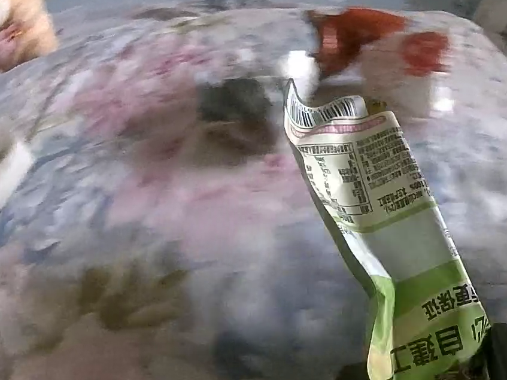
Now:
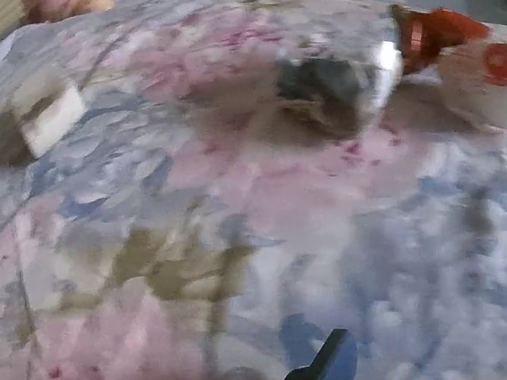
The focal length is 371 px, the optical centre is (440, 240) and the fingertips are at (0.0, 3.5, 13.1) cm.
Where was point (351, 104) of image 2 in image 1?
[264, 119]
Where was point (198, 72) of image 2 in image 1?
[133, 106]
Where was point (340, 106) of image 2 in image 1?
[256, 122]
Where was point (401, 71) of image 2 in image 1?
[317, 77]
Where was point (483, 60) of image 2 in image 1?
[400, 53]
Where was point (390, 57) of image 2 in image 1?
[302, 66]
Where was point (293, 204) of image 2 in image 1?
[221, 224]
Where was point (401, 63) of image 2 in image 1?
[316, 68]
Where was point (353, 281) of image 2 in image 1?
[278, 293]
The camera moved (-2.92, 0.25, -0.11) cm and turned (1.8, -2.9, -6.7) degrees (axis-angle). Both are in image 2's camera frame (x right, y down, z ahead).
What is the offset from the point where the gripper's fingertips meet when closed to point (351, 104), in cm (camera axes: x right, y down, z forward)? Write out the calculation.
Same point in image 1: (264, 119)
Lens distortion: too large to triangulate
Estimated depth: about 18.2 cm
Right of the camera: about -4.7 cm
Down from the camera: about -7.1 cm
From the fingertips = (right, down, depth) - fingertips = (-4.7, -7.1, 18.2) - (0.0, 3.5, 13.1) = (-4.7, -10.6, 5.1) cm
Between the fingers? no
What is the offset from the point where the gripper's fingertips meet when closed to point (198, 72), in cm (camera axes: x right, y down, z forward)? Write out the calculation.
Same point in image 1: (133, 106)
Lens distortion: too large to triangulate
Estimated depth: about 20.0 cm
Right of the camera: about -17.0 cm
Down from the camera: about -11.8 cm
From the fingertips = (right, down, depth) - fingertips = (-17.0, -11.8, 20.0) - (0.0, 3.5, 13.1) = (-17.0, -15.3, 6.9) cm
Between the fingers? no
